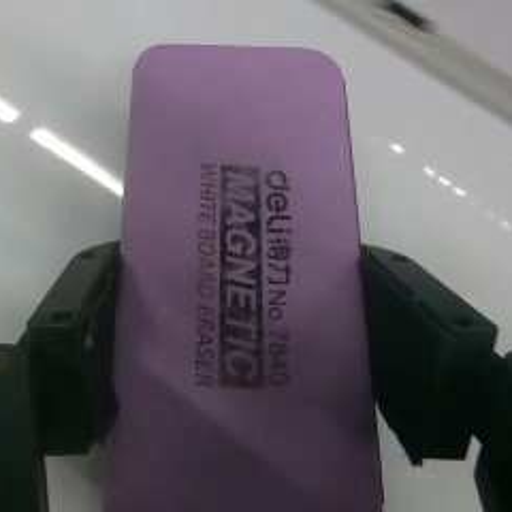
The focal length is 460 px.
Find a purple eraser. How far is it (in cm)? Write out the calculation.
Pixel: (244, 434)
Endpoints: (122, 279), (359, 279)
Apparent span = 359 - 122 = 237 px
Actual span ~ 4.3 cm
Distance from the camera = focal length * actual span / apparent span = 460 * 4.3 / 237 = 8.3 cm
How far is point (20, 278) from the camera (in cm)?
11.7
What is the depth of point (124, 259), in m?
0.085
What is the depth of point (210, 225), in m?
0.085
